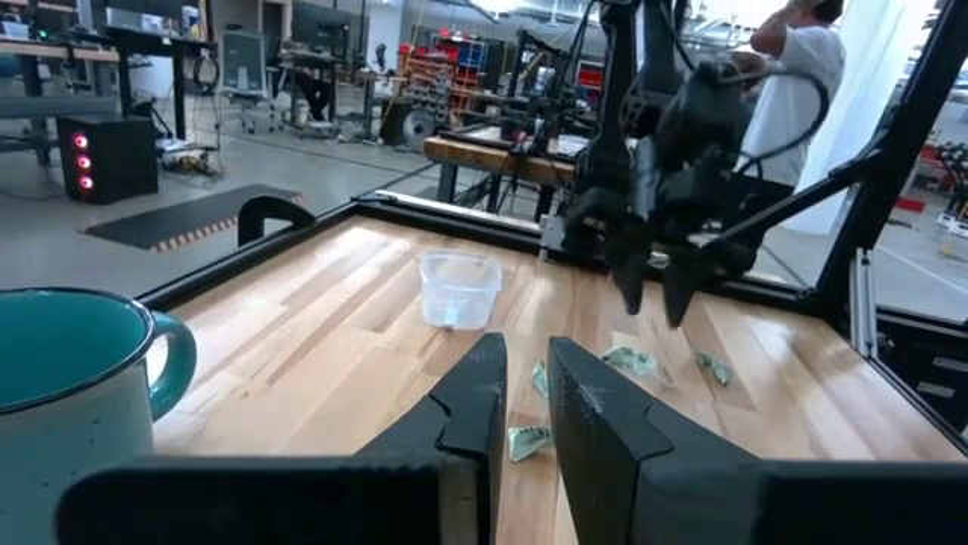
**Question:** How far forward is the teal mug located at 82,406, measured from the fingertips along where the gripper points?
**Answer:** 3.2 in

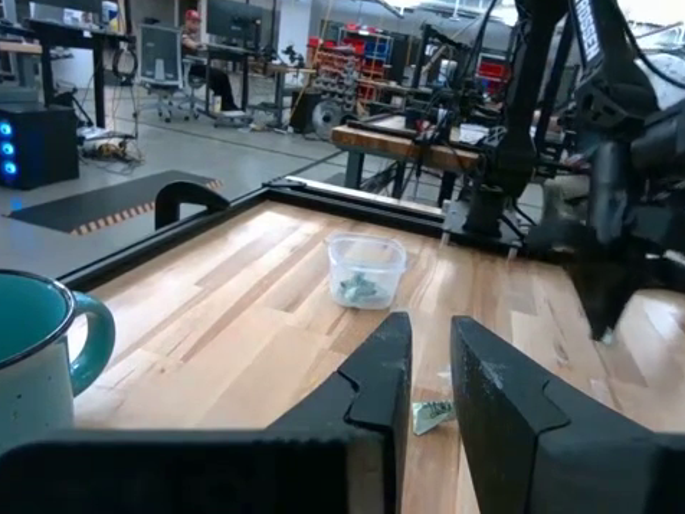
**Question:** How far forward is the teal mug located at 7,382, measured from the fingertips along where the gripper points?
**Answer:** 3.2 in

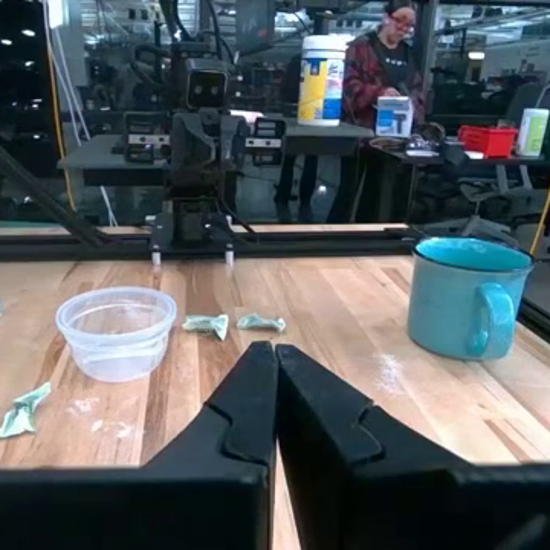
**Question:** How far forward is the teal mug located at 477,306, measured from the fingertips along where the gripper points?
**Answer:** 12.3 in

